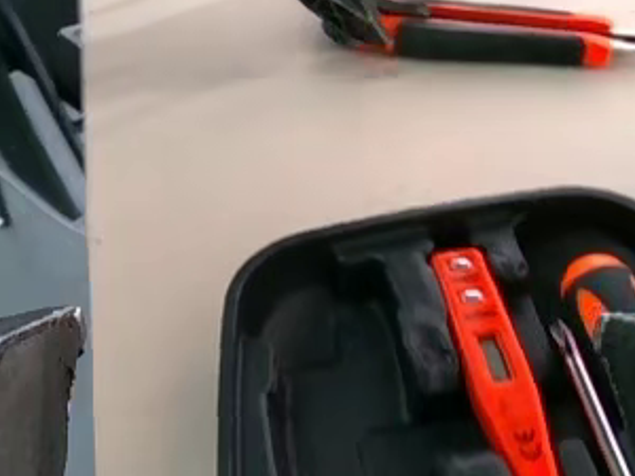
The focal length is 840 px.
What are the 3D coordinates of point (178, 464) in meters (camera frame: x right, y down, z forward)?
(-0.041, 0.067, 0.245)

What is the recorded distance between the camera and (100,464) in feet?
0.81

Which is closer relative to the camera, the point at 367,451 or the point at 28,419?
the point at 28,419

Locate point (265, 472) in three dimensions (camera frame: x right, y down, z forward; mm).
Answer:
(-13, 59, 209)

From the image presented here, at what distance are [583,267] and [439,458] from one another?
79mm

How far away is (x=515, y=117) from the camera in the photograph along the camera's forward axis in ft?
1.18

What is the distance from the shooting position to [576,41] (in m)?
0.38

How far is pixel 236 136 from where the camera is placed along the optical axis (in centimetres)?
37.1

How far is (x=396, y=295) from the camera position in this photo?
0.26 m

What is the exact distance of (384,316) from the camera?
265 millimetres

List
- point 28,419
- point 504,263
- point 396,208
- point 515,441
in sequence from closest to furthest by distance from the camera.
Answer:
point 28,419, point 515,441, point 504,263, point 396,208

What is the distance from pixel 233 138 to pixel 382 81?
2.92 inches

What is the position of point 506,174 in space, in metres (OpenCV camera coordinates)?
(0.073, -0.024, 0.332)

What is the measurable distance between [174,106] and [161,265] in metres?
0.11

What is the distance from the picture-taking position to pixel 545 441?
0.701 feet

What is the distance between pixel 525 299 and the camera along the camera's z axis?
260 mm

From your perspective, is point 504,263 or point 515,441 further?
point 504,263

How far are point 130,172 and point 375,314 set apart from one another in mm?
145

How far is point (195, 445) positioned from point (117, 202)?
13.1 cm

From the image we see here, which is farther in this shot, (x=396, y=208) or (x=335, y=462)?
(x=396, y=208)

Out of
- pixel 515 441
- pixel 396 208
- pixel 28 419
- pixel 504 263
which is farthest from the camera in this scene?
pixel 396 208

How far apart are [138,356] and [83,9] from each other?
0.27 m

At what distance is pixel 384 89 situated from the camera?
386 millimetres
